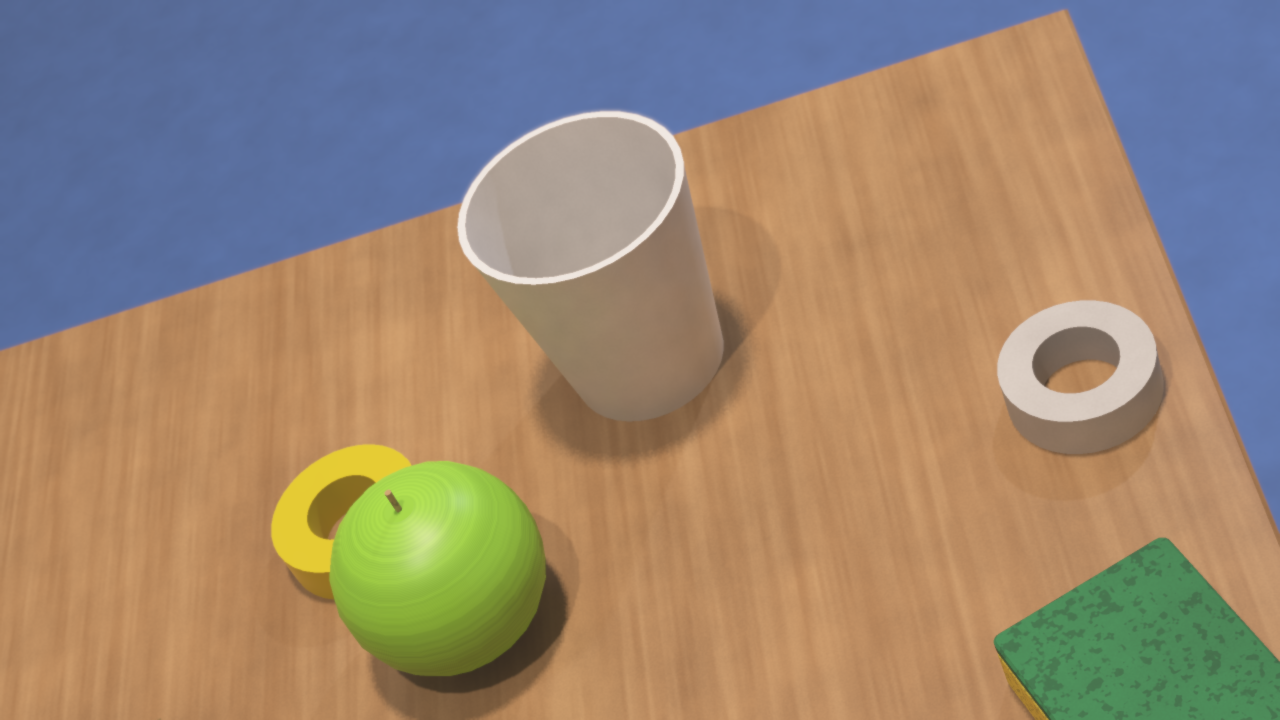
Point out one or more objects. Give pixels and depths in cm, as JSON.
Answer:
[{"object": "cup", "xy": [579, 217], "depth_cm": 84.1}]

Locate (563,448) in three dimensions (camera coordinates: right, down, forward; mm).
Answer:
(-31, 36, 837)

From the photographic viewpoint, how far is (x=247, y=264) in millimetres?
2425

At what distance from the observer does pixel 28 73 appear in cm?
285.5

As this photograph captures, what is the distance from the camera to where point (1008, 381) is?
0.761m

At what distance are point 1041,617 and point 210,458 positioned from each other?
388 millimetres

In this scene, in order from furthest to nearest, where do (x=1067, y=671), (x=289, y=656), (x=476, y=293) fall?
1. (x=476, y=293)
2. (x=289, y=656)
3. (x=1067, y=671)

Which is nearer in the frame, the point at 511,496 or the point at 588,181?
the point at 511,496

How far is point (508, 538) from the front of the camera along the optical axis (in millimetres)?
742

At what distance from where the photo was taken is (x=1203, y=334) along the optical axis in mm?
1908

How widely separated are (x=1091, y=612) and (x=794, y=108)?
327 mm

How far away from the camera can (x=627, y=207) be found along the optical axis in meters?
0.838

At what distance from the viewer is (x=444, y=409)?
87.4 cm

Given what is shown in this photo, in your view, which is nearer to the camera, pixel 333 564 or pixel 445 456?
pixel 333 564

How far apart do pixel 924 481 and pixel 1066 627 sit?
0.348 feet

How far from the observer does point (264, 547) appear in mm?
855

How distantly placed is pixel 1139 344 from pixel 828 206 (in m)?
0.173

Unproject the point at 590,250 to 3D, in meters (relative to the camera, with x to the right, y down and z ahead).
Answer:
(-0.020, -0.045, 0.851)
